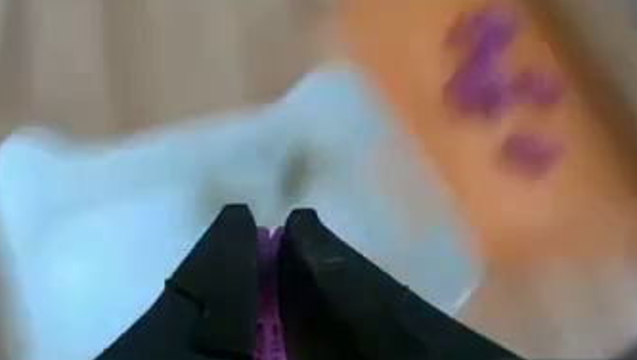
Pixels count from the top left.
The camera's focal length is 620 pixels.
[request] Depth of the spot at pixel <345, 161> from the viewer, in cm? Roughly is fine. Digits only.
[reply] 36
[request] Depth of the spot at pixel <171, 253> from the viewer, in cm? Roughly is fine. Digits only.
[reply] 33
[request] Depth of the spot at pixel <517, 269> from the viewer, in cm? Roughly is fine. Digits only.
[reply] 40
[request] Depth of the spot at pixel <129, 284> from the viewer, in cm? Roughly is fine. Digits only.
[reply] 32
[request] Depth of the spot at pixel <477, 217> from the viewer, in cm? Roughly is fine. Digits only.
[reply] 41
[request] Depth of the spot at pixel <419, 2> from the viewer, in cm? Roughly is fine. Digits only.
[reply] 51
